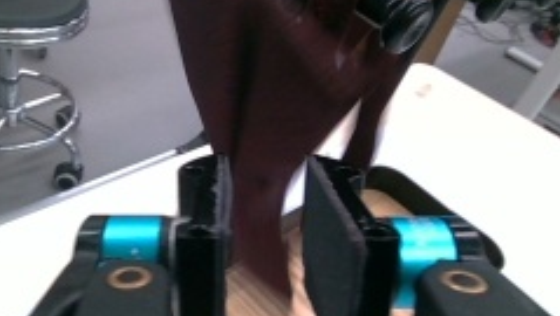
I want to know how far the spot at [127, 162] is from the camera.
128.6 centimeters from the camera.
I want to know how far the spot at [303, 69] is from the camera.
11.4 centimeters from the camera.
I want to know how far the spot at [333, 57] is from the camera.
11.2 centimeters from the camera.
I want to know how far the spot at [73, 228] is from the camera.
28.9 centimeters from the camera.
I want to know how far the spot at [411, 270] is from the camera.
7.8 centimeters from the camera.
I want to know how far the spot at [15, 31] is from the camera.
84.8 centimeters from the camera.
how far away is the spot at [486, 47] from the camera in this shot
The spot at [486, 47] sits about 261.2 centimeters away.
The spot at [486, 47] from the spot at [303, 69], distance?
About 273.1 centimeters, straight-line.
